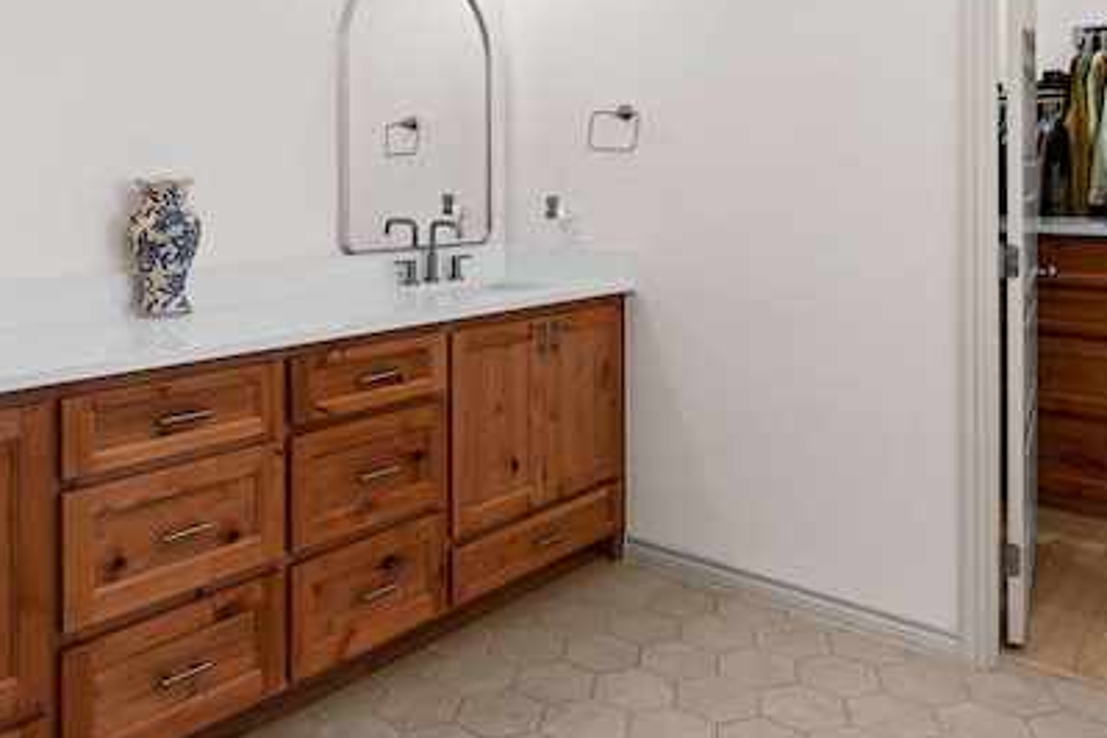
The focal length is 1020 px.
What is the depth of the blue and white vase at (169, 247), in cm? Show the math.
Edge pixels: (164, 178), (164, 316)
Actual size ≈ 33.8 cm
Size in the image = 316 − 178 = 138 px
Distance from the camera = focal length × actual size / size in the image = 1020 × 33.8 / 138 = 249.8 cm
